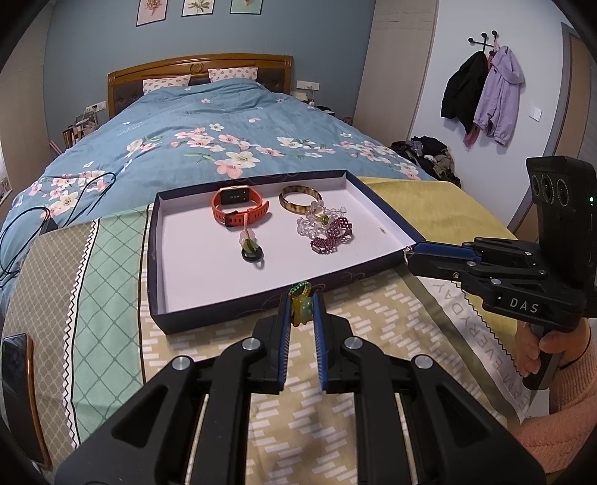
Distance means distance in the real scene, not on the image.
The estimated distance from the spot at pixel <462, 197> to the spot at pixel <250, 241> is 0.52 m.
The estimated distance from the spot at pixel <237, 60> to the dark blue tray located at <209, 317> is 2.25 m.
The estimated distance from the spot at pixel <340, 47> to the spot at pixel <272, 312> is 2.72 m.
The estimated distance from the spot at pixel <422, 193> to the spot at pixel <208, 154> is 0.52 m.
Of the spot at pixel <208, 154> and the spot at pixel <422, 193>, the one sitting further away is the spot at pixel <208, 154>.
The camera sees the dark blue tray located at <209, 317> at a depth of 0.17 m.
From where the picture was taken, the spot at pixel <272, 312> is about 0.20 m away.
